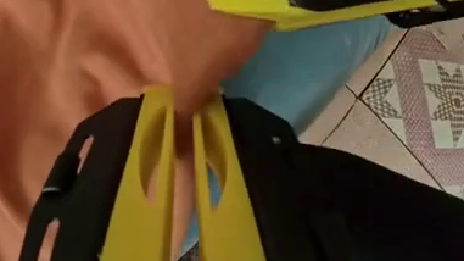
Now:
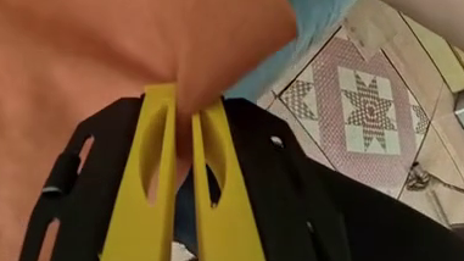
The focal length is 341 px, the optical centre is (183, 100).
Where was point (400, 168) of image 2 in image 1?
out of view
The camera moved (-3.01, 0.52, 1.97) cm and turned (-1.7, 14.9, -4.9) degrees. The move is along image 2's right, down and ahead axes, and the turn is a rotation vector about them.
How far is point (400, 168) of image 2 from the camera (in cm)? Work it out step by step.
Match in image 1: out of view, so can't triangulate
Estimated depth ≈ 133.4 cm
